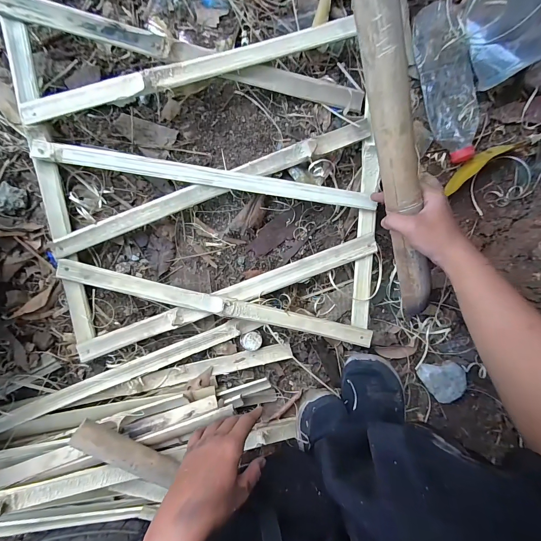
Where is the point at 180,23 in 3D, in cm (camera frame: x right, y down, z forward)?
(-13.3, -36.5, 44.3)

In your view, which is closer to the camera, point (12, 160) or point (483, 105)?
point (12, 160)

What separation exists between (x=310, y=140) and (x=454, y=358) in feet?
1.50

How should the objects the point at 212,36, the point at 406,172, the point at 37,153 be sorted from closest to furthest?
1. the point at 406,172
2. the point at 37,153
3. the point at 212,36

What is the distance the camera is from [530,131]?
1.568ft

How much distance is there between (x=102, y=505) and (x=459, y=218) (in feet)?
2.51

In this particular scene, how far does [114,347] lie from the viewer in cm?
46.8

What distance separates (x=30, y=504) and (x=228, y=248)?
458 mm

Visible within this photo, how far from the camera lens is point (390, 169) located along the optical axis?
0.36 m

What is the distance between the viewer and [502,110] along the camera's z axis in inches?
19.11

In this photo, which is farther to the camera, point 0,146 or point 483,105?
point 483,105

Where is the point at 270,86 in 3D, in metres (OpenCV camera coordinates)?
(0.000, -0.278, 0.454)

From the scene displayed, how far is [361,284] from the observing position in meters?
0.48

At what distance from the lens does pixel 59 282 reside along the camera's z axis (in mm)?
450

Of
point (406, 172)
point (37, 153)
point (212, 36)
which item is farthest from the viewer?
point (212, 36)

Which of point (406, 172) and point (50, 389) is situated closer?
point (406, 172)

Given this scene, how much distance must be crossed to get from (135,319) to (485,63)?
25.96 inches

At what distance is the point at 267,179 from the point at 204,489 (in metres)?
0.40

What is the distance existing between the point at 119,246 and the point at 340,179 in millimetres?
375

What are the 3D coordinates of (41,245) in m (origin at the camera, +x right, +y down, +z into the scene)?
(-0.347, -0.037, 0.438)

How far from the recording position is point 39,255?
439mm

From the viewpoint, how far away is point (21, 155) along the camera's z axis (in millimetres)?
433

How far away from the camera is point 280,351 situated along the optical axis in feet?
1.69
